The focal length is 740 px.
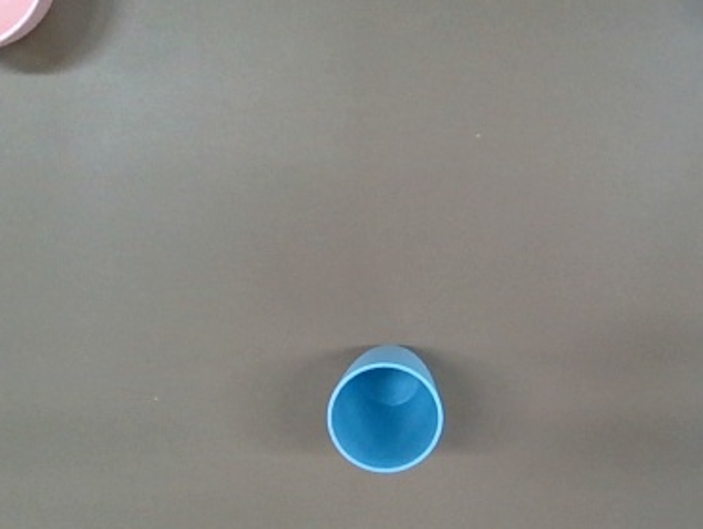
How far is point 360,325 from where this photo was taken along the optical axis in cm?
59.4

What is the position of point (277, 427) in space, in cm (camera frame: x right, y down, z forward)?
(-6.1, 13.6, 61.3)

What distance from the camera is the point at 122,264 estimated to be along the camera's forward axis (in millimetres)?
605

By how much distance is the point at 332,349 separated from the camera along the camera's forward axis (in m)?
0.60

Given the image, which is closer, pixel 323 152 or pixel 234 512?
pixel 323 152

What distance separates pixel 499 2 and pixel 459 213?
15.8 cm

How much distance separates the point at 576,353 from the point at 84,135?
42.2 centimetres

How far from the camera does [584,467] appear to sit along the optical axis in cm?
59.2

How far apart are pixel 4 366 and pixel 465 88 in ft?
1.42

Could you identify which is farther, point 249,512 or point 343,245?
point 249,512

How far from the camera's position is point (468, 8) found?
0.55 metres

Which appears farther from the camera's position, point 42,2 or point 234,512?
point 234,512

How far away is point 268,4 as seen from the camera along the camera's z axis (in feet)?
1.86

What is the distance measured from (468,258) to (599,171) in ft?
0.40

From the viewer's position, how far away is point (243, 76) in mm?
576

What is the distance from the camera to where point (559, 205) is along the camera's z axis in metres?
0.56

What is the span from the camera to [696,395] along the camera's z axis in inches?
22.61

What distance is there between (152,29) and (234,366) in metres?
0.27

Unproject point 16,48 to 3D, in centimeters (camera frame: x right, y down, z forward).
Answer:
(-24.8, -16.0, 59.0)

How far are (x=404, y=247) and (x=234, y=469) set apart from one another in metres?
0.24

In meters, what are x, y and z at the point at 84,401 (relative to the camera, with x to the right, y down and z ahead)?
(-0.219, 0.114, 0.625)
